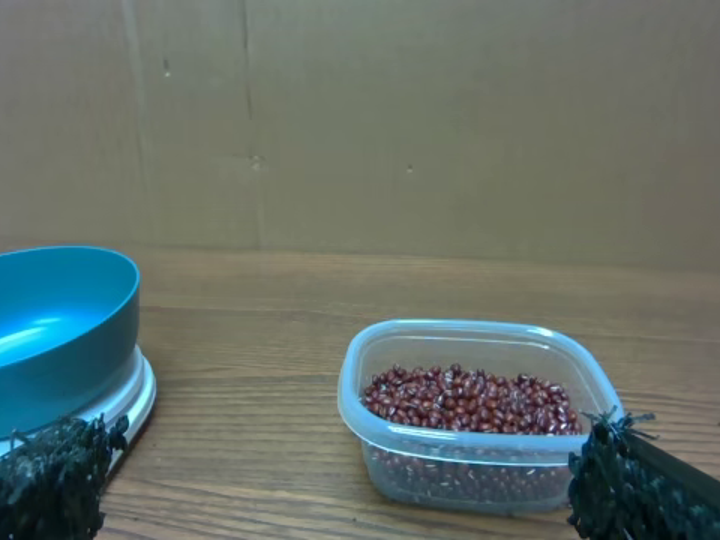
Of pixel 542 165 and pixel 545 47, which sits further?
pixel 542 165

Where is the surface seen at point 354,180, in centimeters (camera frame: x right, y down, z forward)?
(-0.7, -11.0, 60.0)

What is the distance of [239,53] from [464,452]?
49.2 centimetres

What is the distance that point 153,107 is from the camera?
0.582 meters

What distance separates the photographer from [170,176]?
61.6 cm

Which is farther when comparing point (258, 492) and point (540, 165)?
point (540, 165)

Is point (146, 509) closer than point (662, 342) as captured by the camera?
Yes

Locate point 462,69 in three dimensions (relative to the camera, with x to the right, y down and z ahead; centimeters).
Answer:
(11.3, -22.1, 53.8)

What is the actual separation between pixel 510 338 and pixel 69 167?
0.589m

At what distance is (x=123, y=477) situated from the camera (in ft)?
1.021

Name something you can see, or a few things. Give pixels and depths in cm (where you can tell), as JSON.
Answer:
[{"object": "clear plastic tub", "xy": [470, 453]}, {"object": "blue bowl", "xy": [6, 338], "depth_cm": 36.8}]

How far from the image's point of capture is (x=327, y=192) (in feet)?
1.999

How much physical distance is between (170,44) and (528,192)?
454 millimetres

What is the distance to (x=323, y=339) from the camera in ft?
1.502

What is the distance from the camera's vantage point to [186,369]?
414 mm

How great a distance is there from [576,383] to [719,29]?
43.2 cm

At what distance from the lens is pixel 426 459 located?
252mm

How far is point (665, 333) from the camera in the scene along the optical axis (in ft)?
1.554
